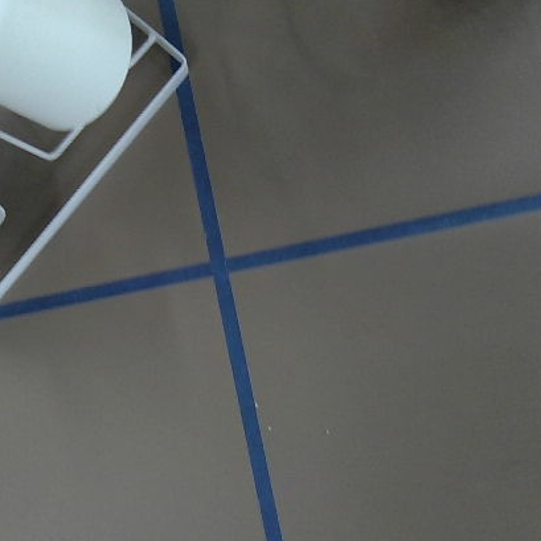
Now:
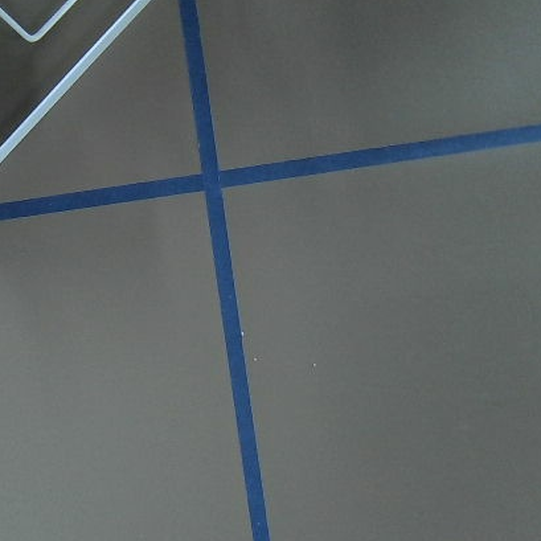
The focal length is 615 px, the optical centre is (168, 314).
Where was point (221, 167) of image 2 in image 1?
[227, 254]
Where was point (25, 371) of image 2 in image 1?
[59, 448]
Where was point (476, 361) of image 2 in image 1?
[488, 427]
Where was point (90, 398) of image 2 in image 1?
[118, 472]
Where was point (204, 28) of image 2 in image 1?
[204, 130]
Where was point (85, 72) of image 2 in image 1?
[100, 177]
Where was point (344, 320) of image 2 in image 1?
[353, 392]
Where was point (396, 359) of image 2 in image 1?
[406, 427]
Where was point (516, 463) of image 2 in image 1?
[536, 527]
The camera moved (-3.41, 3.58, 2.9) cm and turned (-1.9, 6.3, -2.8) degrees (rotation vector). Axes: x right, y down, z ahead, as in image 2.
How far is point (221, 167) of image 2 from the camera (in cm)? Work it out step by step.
Same point in image 1: (227, 254)
Lens distortion: small
With the camera's turn undone = (227, 254) rotated by (1.9, -6.3, 2.8) degrees = (163, 235)
Disparity in y = 235 − 167 = 68 px
Pixels from centre = 235 − 314 = -79 px
Depth = (focal length × move down − pixels from centre × move ahead) / disparity = (615 × 3.58 − (-79) × 2.9) / 68 = (2201.7 − (-229.1)) / 68 = 2430.8 / 68 = 35.7 cm
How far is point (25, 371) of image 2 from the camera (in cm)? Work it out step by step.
Same point in image 1: (59, 448)
Lens distortion: small
With the camera's turn undone = (59, 448) rotated by (1.9, -6.3, 2.8) degrees = (-18, 423)
Disparity in y = 423 − 371 = 52 px
Pixels from centre = 423 − 314 = 109 px
Depth = (focal length × move down − pixels from centre × move ahead) / disparity = (615 × 3.58 − 109 × 2.9) / 52 = (2201.7 − 316.1) / 52 = 1885.6 / 52 = 36.3 cm
